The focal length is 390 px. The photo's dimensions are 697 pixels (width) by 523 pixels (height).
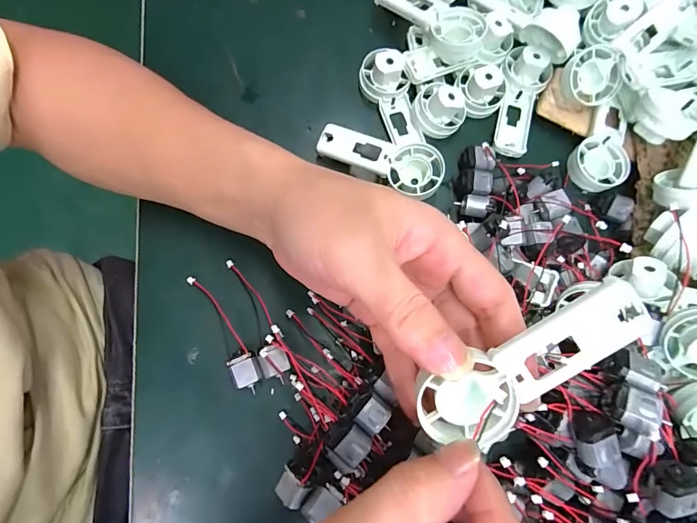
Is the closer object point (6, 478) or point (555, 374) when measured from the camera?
point (555, 374)

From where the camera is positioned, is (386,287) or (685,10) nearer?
(386,287)

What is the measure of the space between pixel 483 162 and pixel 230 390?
0.241m

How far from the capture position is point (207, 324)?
272mm

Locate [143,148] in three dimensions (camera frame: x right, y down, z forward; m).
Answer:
(-0.118, -0.065, 0.226)

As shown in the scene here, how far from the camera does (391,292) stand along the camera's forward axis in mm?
147

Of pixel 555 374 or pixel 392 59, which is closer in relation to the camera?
pixel 555 374

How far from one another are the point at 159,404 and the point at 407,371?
169mm

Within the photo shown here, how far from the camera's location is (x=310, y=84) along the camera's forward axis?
34.5 centimetres

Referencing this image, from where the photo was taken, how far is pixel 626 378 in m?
0.202

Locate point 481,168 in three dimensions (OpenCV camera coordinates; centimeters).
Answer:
(9.8, -6.9, 29.0)

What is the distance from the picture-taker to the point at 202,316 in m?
0.272

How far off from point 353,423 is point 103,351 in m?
0.290

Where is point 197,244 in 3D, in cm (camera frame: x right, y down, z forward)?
(-10.5, -1.2, 27.3)

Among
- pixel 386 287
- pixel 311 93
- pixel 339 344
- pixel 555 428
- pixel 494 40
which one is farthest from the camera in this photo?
pixel 311 93

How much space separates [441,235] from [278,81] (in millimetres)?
248

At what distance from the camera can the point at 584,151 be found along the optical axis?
29.4 centimetres

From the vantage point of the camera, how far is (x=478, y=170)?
0.948ft

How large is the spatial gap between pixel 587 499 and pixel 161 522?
260mm

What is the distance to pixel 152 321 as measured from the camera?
0.878ft

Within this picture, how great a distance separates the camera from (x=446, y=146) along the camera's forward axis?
1.020 ft

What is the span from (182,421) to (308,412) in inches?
3.23

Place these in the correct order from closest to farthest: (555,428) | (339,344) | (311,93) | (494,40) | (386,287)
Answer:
(386,287), (555,428), (339,344), (494,40), (311,93)
